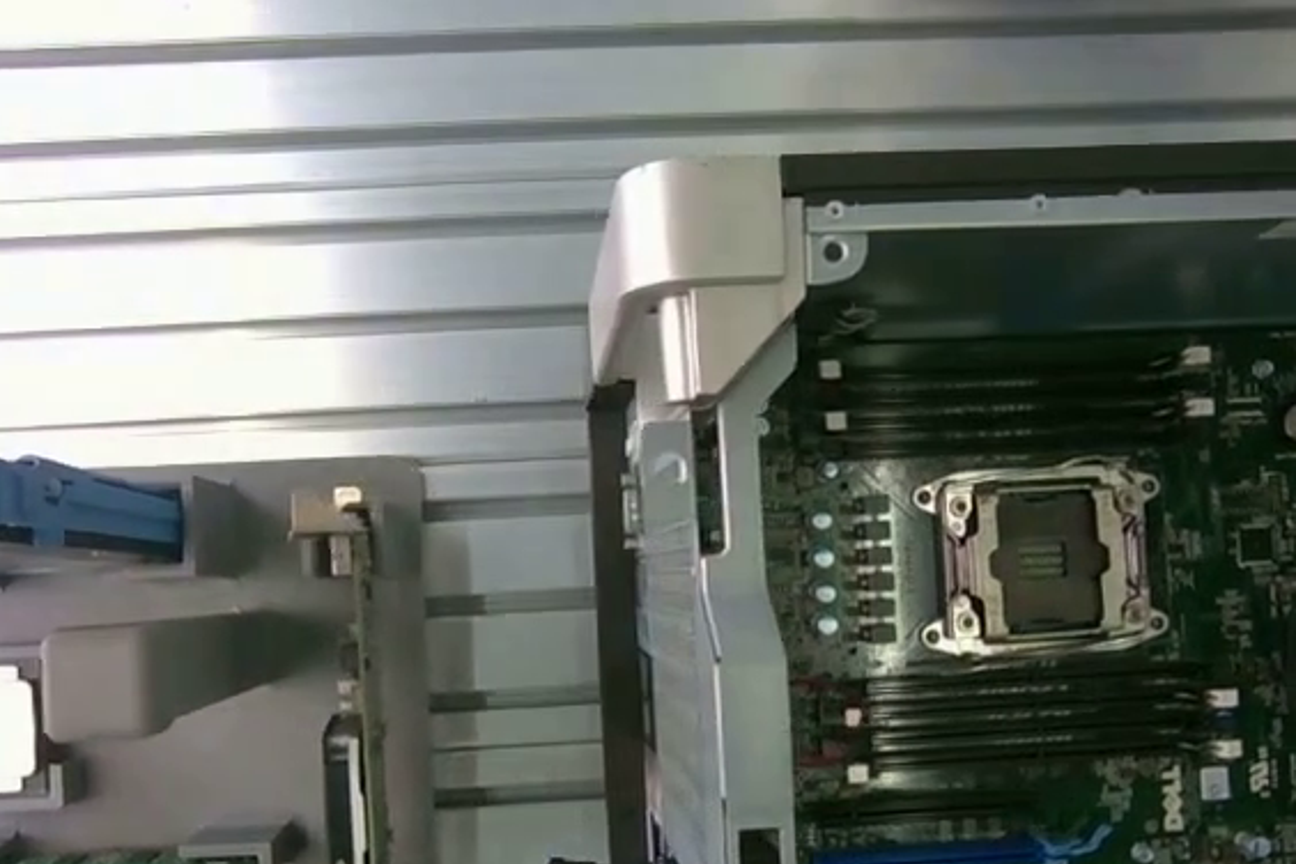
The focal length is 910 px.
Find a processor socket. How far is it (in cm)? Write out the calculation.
Location: (1039, 559)
Endpoints: (946, 565), (1146, 554)
Span in pixels = sqrt((1146 - 946)**2 + (565 - 554)**2) = 200 px
Real span ~ 8.2 cm
Depth = focal length * real span / span in pixels = 910 * 8.2 / 200 = 37.3 cm
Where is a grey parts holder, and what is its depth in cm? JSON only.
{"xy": [125, 667], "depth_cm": 22.9}
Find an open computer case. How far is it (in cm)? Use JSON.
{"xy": [679, 345], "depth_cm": 22.0}
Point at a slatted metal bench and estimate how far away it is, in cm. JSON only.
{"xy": [214, 226], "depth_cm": 38.0}
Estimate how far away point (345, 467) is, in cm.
37.1
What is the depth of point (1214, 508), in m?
0.367
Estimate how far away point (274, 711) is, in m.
0.366
